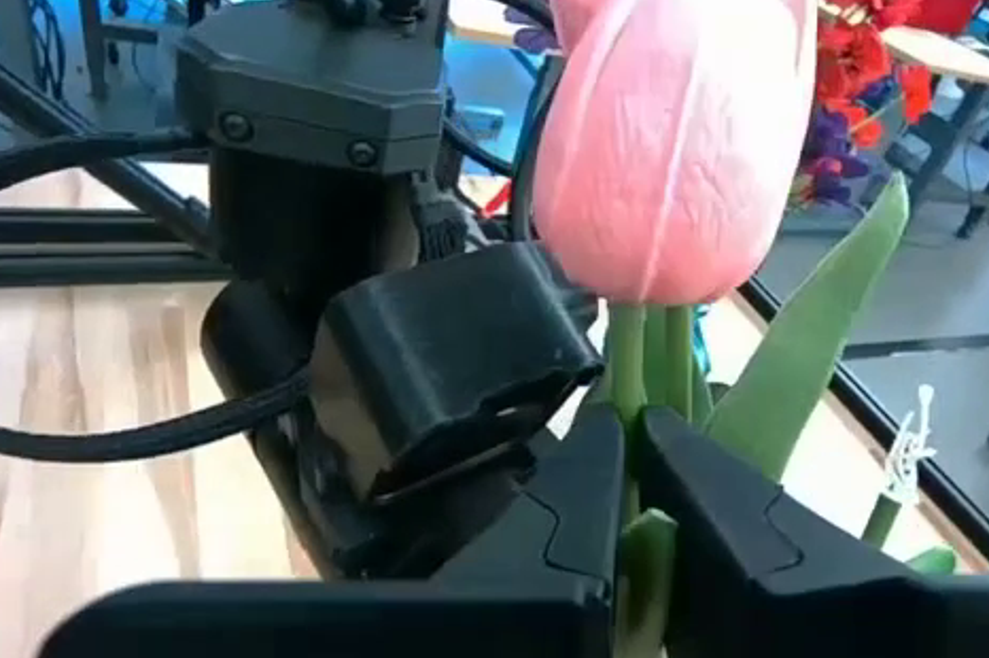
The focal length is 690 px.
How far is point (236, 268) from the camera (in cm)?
17.8
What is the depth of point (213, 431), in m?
0.156
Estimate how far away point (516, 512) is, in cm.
7.0
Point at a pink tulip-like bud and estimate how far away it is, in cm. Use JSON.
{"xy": [680, 109], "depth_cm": 9.2}
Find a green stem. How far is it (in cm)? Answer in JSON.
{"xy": [680, 361], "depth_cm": 11.3}
